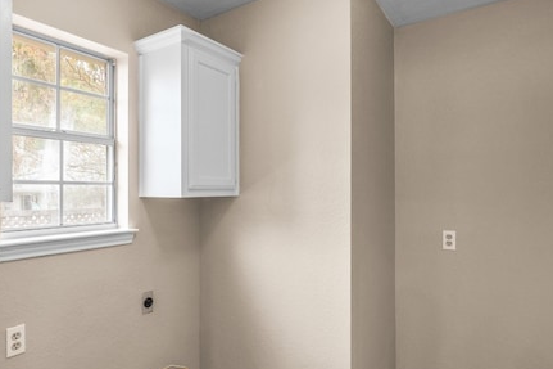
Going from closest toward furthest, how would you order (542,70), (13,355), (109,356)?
(13,355), (109,356), (542,70)

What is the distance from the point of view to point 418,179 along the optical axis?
2.57 metres

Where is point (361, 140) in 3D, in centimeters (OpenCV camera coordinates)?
(42, -22, 206)

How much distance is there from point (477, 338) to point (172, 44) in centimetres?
233

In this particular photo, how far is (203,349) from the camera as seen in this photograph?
243cm

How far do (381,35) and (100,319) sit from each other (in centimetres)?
217

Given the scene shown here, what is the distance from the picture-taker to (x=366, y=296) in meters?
2.12

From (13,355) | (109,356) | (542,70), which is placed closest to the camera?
(13,355)

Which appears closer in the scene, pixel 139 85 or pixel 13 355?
pixel 13 355

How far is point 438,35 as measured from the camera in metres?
2.53

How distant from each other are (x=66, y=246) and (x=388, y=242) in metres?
1.79

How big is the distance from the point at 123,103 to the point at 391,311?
2.00m

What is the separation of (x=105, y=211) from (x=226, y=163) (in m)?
0.68

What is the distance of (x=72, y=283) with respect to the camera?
1.72m

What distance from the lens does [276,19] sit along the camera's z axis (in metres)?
2.17

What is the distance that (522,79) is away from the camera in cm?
231

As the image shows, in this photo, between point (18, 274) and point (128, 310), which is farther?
point (128, 310)

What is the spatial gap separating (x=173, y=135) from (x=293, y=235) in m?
0.80

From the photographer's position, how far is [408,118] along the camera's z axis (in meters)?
2.61

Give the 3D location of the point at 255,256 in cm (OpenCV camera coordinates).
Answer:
(-12, 40, 222)

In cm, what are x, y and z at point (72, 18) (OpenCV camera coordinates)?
(-92, -75, 174)

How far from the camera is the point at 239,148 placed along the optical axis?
227 centimetres

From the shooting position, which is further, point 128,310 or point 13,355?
point 128,310
